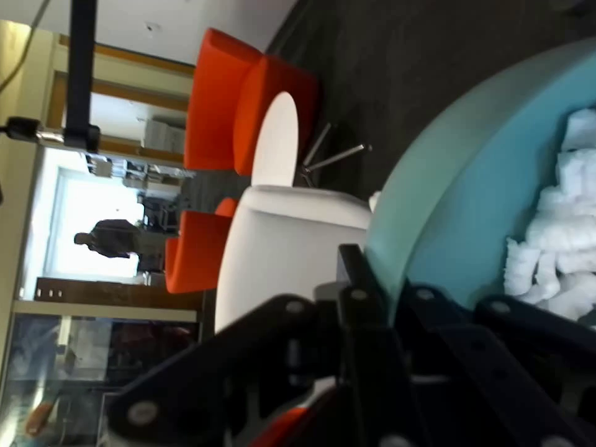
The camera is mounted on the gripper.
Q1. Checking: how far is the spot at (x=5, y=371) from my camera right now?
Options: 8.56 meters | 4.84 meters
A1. 4.84 meters

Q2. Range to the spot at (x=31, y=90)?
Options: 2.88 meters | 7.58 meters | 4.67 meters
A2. 4.67 meters

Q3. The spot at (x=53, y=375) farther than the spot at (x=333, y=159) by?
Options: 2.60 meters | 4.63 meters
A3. 2.60 meters

